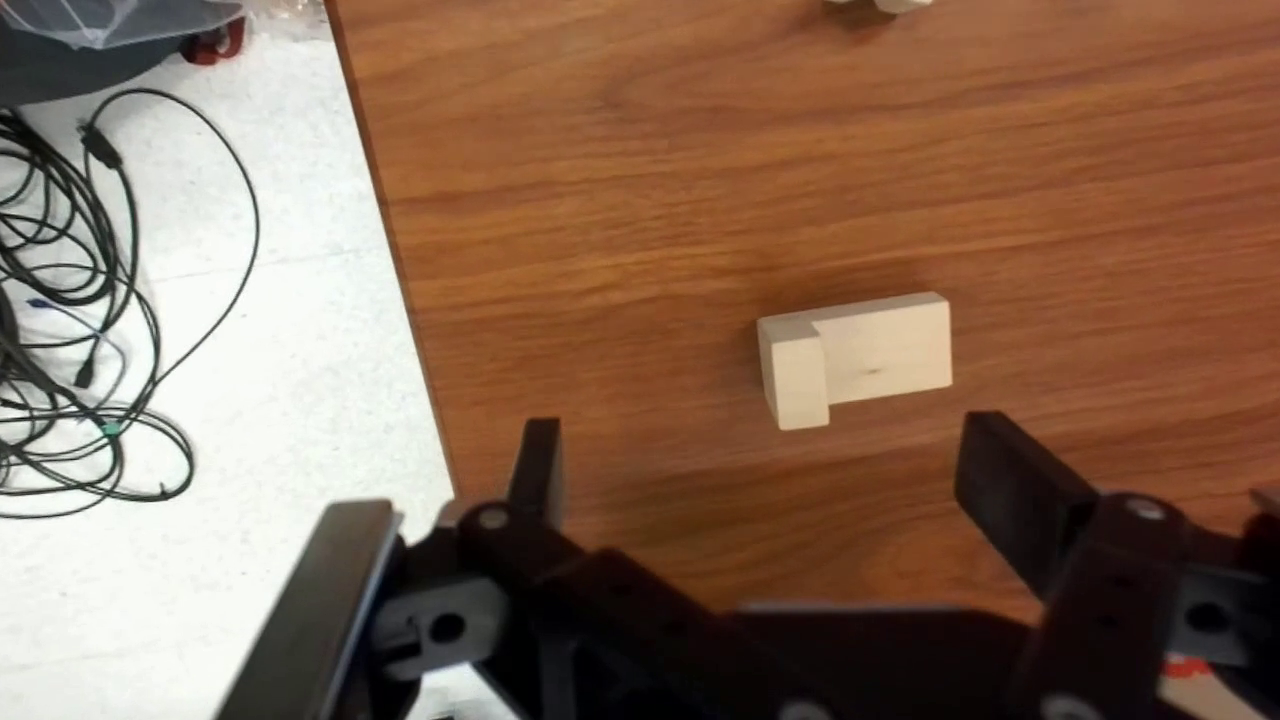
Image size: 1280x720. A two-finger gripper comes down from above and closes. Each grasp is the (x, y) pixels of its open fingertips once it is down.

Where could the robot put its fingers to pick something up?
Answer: [[835, 268], [853, 411]]

